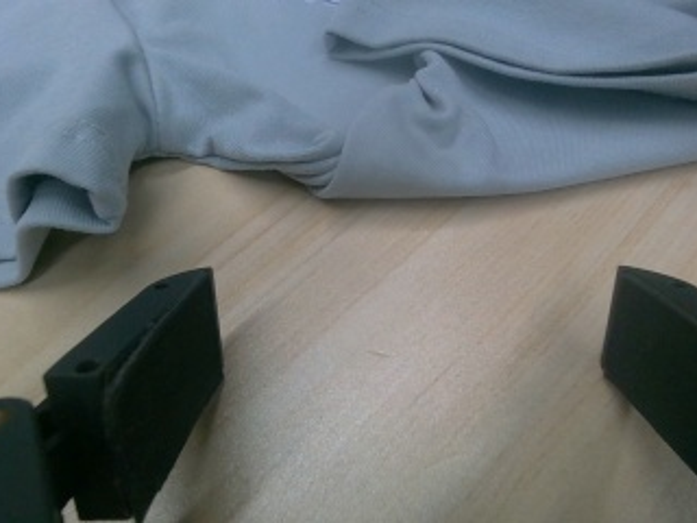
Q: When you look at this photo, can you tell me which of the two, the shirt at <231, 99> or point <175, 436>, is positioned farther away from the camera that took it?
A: The shirt at <231, 99>
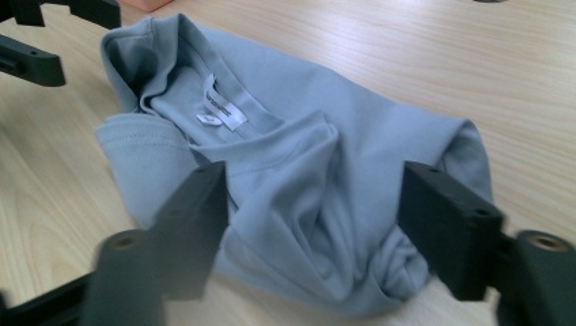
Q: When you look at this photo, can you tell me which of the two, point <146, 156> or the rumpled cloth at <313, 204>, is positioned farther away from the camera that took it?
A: Point <146, 156>
